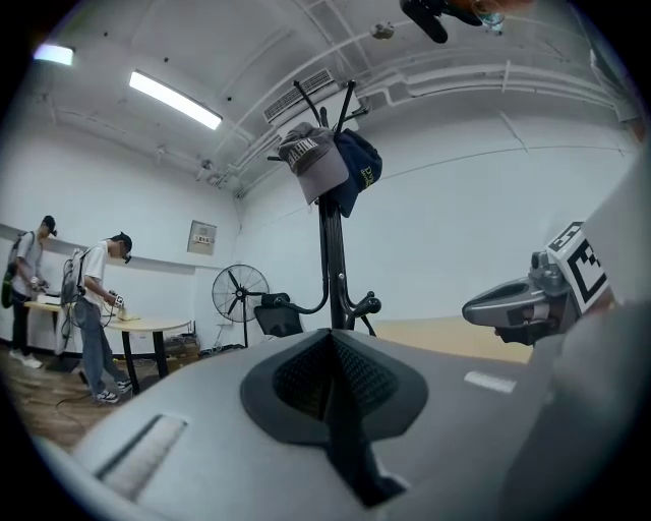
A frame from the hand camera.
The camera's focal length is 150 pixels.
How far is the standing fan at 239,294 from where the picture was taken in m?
1.81 m or so.
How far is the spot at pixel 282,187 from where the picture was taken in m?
2.22 m or so.
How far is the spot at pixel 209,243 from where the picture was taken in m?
2.21 m or so.
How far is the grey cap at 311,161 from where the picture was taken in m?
0.29 m or so.
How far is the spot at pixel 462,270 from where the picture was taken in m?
0.99 m or so.
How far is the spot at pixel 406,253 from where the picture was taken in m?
1.24 m or so.
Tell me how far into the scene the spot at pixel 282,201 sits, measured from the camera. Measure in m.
2.18 m, roughly.
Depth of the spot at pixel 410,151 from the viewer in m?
The depth is 1.31 m.
